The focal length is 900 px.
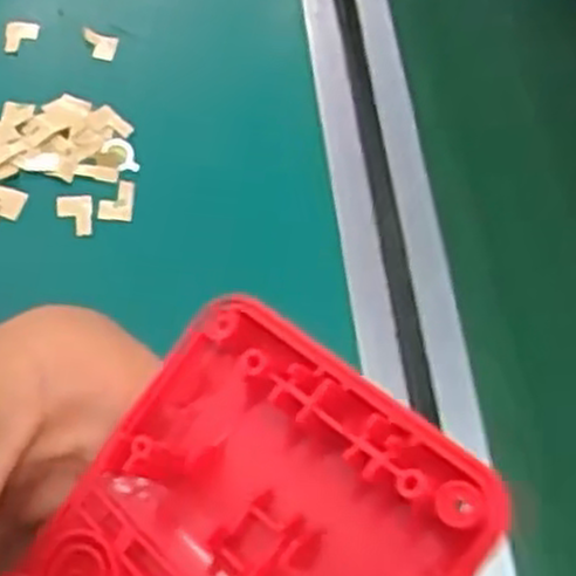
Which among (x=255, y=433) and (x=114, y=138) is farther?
(x=114, y=138)

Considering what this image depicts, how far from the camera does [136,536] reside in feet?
0.479

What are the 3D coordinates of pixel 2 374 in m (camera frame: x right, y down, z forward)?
(-0.049, 0.015, 0.153)

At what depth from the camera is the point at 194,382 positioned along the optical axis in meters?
0.155

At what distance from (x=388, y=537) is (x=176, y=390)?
43 millimetres

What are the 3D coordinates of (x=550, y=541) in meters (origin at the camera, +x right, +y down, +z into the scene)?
(0.170, 0.165, 0.603)

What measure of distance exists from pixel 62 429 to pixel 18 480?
1.6 cm

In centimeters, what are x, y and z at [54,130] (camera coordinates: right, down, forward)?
(-9.4, -6.3, 35.5)

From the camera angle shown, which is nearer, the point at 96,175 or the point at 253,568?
the point at 253,568

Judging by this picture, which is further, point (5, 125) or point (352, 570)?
point (5, 125)

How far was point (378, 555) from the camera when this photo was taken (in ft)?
0.437

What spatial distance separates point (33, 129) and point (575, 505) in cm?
42.6

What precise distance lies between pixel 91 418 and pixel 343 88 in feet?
2.197

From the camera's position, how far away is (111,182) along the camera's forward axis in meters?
0.350

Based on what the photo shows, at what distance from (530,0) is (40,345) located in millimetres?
379

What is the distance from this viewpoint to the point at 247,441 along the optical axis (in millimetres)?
150

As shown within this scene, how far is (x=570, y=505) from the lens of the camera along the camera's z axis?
1.963ft

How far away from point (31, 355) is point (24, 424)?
0.043 ft

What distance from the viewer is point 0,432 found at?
0.148 metres

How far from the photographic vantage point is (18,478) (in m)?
0.159

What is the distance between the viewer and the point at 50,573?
14.7 cm
